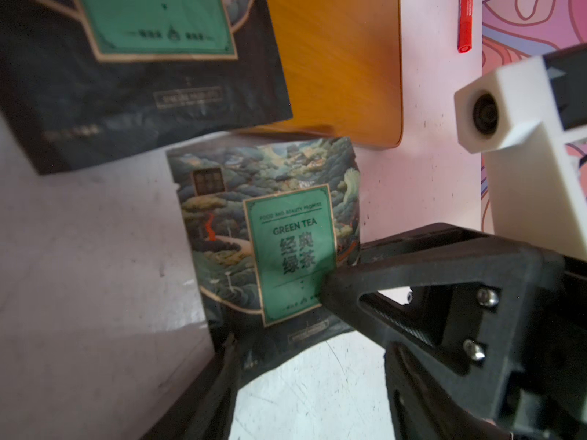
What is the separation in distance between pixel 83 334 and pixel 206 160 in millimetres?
58

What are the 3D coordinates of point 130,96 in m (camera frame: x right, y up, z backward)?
(-0.040, 0.028, -0.063)

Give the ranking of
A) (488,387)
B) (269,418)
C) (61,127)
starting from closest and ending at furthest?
(61,127) → (488,387) → (269,418)

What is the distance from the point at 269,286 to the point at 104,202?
5.8cm

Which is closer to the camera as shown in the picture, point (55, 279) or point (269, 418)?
point (55, 279)

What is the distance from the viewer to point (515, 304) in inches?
3.28

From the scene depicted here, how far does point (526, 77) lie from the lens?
9.1 centimetres

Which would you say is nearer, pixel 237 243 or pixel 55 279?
pixel 55 279

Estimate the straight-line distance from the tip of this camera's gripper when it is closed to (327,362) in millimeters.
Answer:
55

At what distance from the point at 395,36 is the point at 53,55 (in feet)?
0.614

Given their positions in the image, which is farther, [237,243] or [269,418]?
[269,418]

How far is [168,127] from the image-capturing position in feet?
0.232

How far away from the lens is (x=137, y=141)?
66mm

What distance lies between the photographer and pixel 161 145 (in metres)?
0.070

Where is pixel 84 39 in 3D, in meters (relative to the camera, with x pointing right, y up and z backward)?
(-0.045, 0.036, -0.056)

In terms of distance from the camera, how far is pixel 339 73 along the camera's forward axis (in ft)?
0.409

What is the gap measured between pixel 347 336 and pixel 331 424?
0.047 metres

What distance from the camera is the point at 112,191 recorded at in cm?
7.4

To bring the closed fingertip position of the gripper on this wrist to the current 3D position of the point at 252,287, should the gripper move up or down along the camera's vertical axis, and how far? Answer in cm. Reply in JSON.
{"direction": "up", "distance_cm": 2.5}

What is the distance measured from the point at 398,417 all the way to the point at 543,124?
0.119 m

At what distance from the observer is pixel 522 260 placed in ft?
0.267

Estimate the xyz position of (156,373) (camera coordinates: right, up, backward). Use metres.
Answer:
(-0.043, -0.046, -0.083)

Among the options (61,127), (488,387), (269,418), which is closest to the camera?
(61,127)

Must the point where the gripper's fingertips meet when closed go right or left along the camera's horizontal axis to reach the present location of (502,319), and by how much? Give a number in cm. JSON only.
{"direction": "right", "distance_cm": 7.0}

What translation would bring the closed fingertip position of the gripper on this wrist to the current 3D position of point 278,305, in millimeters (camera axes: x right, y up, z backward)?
(-13, 17, -5)

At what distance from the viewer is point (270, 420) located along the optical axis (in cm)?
11.4

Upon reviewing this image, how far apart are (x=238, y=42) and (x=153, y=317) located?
87mm
